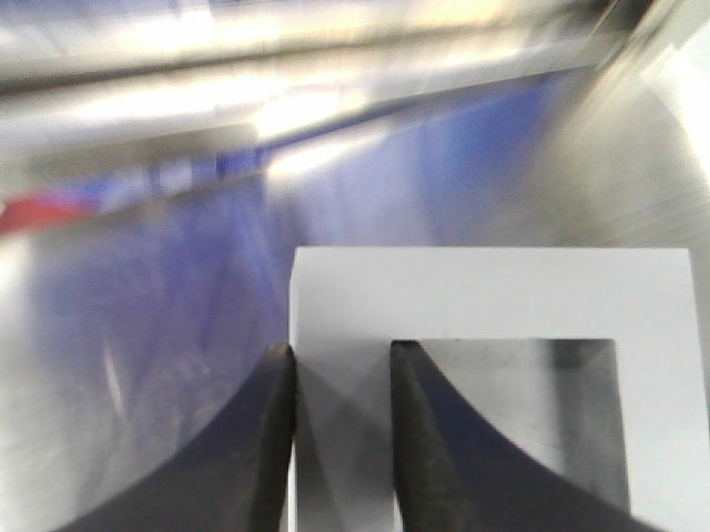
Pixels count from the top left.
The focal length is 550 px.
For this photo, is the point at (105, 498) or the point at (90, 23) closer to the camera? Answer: the point at (105, 498)
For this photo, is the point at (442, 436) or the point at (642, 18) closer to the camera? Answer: the point at (442, 436)
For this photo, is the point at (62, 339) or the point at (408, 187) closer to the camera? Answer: the point at (62, 339)
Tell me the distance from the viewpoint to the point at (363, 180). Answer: 41.5 cm
